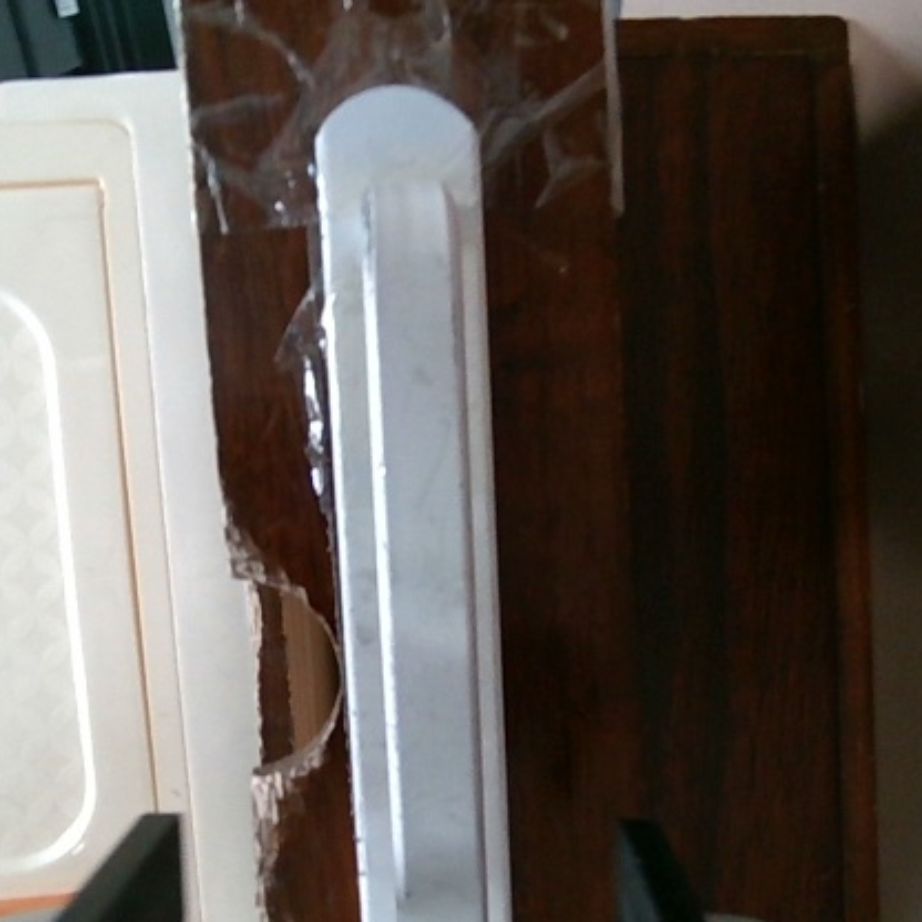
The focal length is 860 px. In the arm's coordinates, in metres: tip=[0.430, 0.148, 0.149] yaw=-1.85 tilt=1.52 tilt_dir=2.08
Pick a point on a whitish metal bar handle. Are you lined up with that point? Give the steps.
Whitish metal bar handle: at (395, 149)
Where the gripper would land if lowered vertically: right of the picture
Gap right in the picture ≈ -0.076 m
Gap up in the picture ≈ 0.085 m
Picture right, in the arm's axes = (cos(yaw), sin(yaw)) = (cos(-1.85), sin(-1.85)) = (-0.276, -0.961)
Picture up, in the arm's axes = (-sin(yaw), cos(yaw)) = (0.961, -0.276)
Move = gap right × picture right + gap up × picture up = -0.076 × (-0.276, -0.961) + 0.085 × (0.961, -0.276) = (0.103, 0.050) m
Target = tip + move = (0.430, 0.148) + (0.103, 0.050) = (0.533, 0.198) m
Distance to move = √(0.103² + 0.050²) = 0.114 m
Lined up (within 0.02 m)? 0.114 ≥ 0.02, so no
